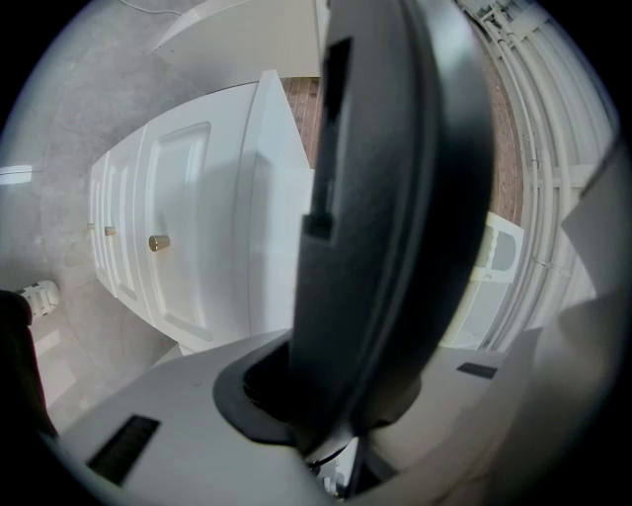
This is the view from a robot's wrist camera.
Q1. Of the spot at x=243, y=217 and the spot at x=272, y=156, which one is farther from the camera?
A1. the spot at x=272, y=156

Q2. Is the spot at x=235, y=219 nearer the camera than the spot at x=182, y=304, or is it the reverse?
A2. the spot at x=235, y=219

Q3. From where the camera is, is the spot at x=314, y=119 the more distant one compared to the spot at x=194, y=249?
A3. yes

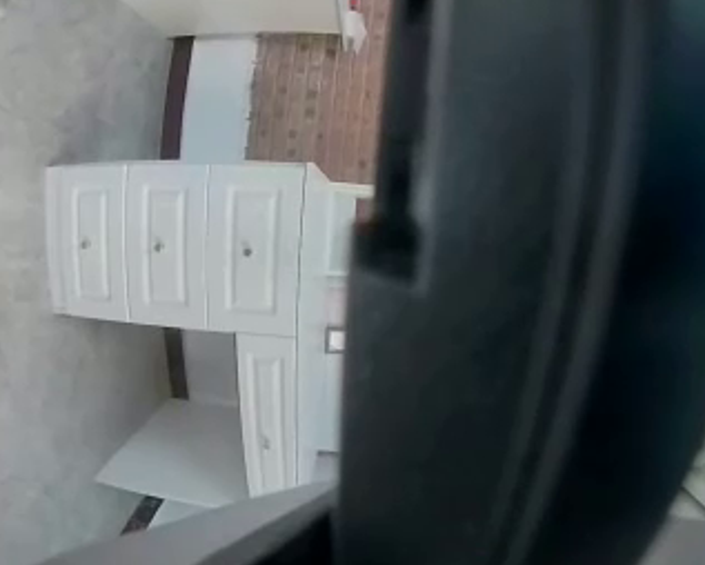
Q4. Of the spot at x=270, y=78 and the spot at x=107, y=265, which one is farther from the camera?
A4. the spot at x=270, y=78

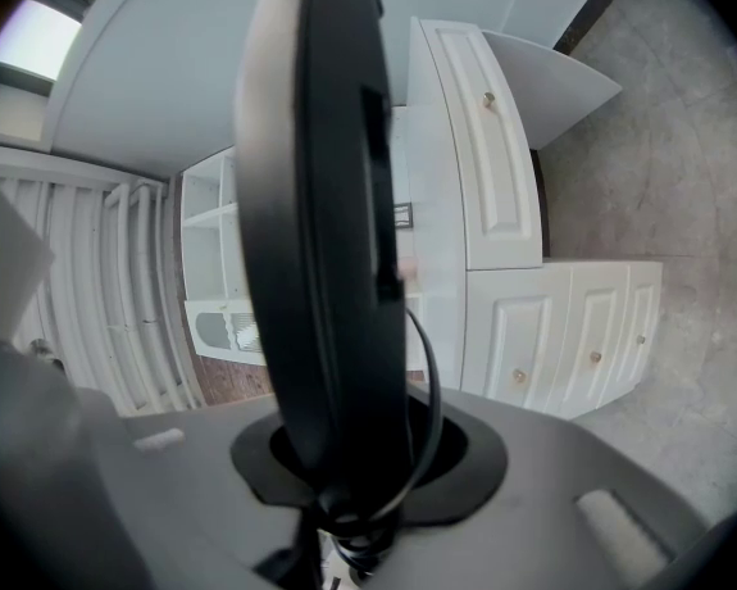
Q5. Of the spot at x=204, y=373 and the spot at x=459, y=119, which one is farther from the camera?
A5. the spot at x=204, y=373

